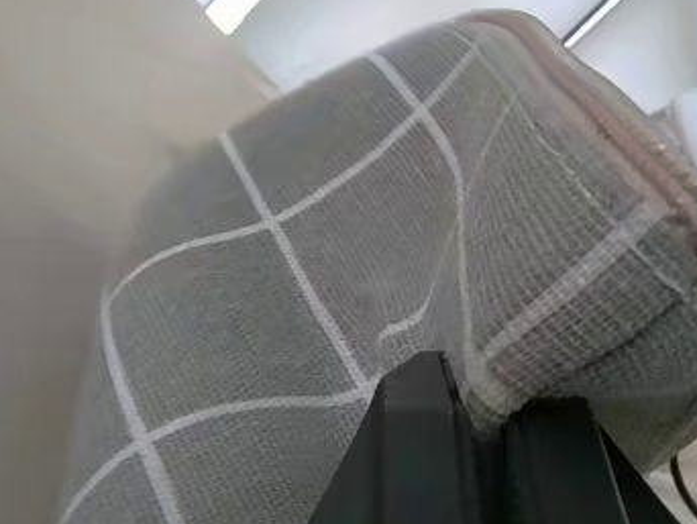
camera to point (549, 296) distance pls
Depth: 2.9in.
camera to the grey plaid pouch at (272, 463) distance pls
Depth: 4.3in.
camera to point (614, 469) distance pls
Depth: 2.7in.
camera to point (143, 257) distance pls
Depth: 6.4in.
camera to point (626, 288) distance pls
Depth: 2.8in.
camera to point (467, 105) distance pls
Depth: 5.2in.
